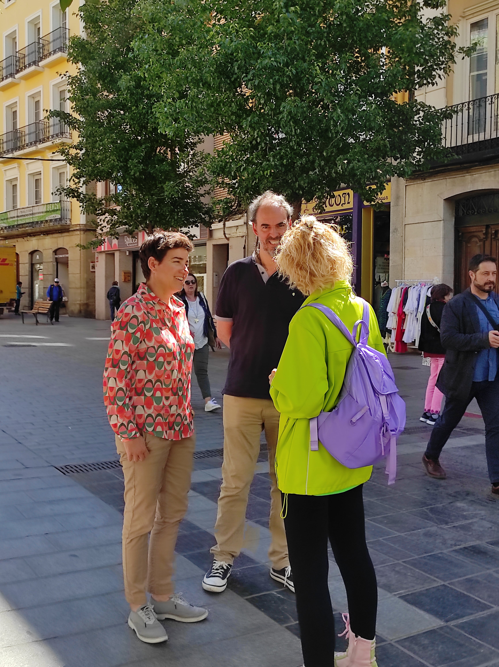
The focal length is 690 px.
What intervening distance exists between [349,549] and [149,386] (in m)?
1.11

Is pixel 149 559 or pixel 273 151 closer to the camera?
pixel 149 559

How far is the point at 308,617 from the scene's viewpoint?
100 inches

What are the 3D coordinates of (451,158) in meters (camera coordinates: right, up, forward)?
(4.19, 3.64, 14.42)

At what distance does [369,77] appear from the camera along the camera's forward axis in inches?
465

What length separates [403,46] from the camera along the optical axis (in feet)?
38.7

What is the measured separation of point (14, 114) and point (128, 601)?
4163cm

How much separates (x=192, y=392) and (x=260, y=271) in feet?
23.8

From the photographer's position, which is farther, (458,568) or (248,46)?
(248,46)

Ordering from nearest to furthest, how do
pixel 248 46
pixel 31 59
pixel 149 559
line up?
pixel 149 559
pixel 248 46
pixel 31 59

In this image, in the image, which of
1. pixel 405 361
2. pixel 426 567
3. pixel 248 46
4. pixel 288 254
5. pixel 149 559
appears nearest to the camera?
pixel 288 254

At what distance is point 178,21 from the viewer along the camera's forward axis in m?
12.6

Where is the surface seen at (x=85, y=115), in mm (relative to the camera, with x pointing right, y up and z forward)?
(-4176, 5566, 17719)

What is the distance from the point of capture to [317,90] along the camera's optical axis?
38.0ft

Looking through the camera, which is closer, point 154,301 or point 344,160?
point 154,301

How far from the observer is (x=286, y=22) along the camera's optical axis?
11.1m

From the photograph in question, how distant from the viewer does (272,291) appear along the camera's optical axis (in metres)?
3.54

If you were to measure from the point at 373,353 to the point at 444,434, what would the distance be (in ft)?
11.6

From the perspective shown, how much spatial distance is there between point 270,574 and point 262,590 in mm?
186

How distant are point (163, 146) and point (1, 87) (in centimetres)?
2717

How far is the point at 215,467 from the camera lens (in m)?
6.21

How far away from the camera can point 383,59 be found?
45.0 ft

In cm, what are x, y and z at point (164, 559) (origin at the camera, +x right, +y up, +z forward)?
(-40, -106, 325)
